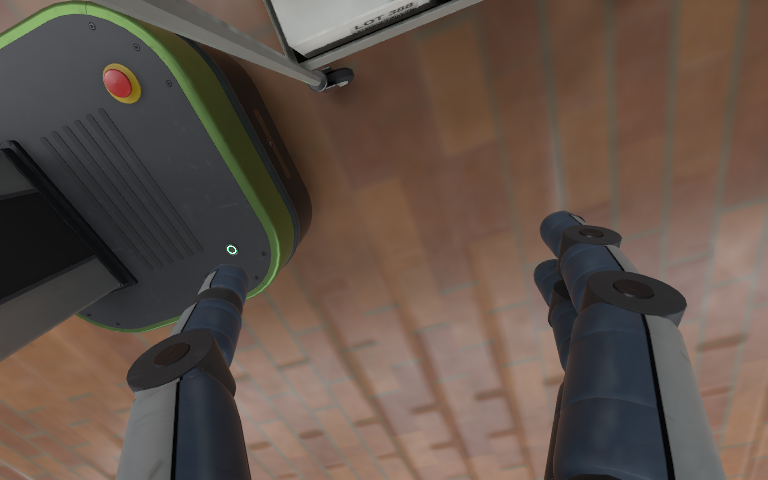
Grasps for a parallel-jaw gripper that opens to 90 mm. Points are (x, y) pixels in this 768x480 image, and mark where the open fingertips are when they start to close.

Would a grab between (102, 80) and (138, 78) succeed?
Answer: Yes

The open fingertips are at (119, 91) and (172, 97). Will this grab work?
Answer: No

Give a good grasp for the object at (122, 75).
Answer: [[115, 59], [127, 106]]

